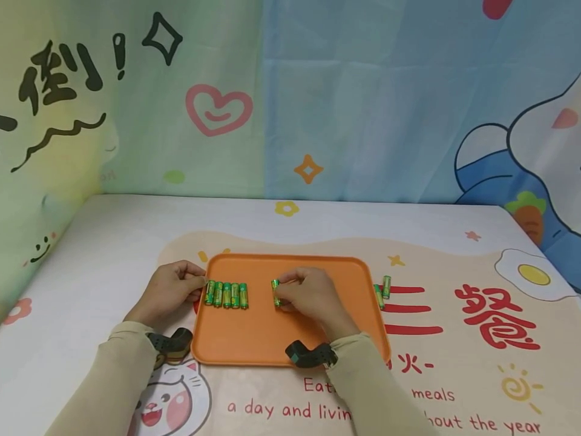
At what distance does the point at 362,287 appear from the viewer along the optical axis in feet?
1.78

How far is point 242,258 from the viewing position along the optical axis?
571mm

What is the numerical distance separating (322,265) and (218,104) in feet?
1.25

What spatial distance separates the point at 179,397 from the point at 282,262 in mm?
284

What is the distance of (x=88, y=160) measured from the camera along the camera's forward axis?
56.6cm

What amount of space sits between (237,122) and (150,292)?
0.37 meters

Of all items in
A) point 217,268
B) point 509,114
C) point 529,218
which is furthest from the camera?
point 529,218

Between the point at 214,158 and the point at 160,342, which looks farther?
the point at 214,158

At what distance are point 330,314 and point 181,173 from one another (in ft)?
1.53

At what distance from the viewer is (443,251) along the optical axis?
63.6cm

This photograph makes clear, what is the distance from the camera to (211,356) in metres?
0.44

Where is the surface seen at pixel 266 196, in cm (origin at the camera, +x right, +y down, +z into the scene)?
(-5.9, -5.7, 70.9)

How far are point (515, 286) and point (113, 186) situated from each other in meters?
0.87

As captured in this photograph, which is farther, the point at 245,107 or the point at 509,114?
the point at 509,114

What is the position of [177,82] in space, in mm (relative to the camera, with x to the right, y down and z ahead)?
(-202, -268, 522)

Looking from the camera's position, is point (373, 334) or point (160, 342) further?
point (373, 334)

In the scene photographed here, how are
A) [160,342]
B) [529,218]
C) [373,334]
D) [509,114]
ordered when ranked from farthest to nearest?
[529,218] > [509,114] > [373,334] > [160,342]

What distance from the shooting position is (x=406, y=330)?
49.6cm

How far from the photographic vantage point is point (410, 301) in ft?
1.78

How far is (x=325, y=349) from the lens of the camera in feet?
1.33

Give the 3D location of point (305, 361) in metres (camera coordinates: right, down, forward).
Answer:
(0.019, 0.213, 0.401)

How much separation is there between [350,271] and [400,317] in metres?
0.12

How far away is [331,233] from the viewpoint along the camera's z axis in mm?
649
